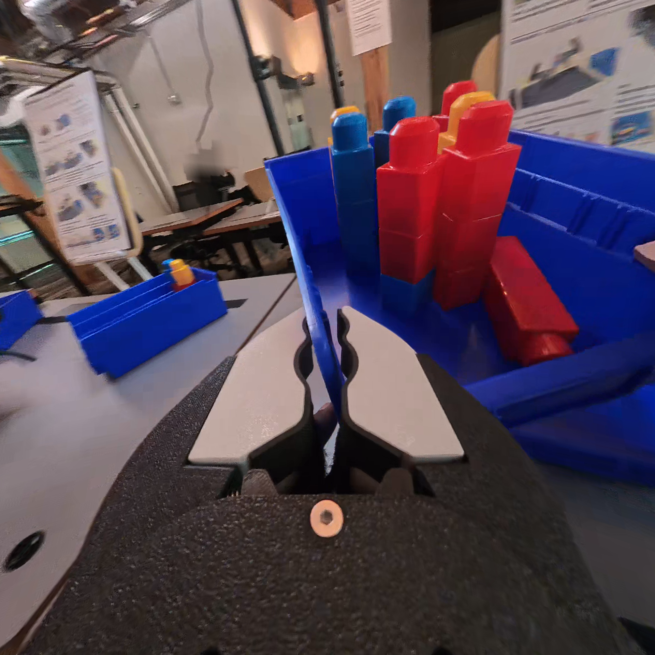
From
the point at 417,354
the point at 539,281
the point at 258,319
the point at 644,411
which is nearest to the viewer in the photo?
the point at 417,354

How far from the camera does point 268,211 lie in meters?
1.94

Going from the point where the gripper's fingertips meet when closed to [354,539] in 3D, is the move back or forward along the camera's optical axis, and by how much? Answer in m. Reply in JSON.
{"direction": "back", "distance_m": 0.097}

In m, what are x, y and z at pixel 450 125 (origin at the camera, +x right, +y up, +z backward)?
(0.089, 0.146, -0.198)

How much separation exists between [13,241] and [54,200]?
575.3cm

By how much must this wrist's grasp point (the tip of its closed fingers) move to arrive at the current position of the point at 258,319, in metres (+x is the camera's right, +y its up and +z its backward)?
(-0.157, 0.010, -0.481)

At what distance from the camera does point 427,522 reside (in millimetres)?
49

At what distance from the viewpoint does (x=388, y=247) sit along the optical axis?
0.643 feet

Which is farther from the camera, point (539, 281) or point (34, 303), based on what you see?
point (34, 303)

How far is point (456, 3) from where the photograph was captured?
472.3cm

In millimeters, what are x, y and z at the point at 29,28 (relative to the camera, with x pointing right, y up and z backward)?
(-3511, 3523, -3238)

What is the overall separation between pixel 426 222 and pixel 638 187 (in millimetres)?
117

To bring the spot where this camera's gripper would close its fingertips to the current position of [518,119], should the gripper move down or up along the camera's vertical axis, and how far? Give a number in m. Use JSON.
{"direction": "up", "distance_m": 0.315}

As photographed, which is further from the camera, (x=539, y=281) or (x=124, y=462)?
(x=124, y=462)

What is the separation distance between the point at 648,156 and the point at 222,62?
214.44 inches

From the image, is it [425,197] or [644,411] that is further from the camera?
[644,411]

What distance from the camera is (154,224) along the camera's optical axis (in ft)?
7.90

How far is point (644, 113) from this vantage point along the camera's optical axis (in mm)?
384

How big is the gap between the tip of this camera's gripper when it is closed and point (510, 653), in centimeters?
12.2

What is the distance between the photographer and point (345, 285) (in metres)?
0.27

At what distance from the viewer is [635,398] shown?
0.837 ft

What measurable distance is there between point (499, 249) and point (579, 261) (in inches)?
1.97

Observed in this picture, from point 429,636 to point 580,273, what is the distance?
242mm

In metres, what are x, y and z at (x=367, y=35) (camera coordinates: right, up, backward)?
(0.287, 2.104, -1.983)

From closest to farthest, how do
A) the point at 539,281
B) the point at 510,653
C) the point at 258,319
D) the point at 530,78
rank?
the point at 510,653 → the point at 539,281 → the point at 530,78 → the point at 258,319

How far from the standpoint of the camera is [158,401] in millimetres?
460

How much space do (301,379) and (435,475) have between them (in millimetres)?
44
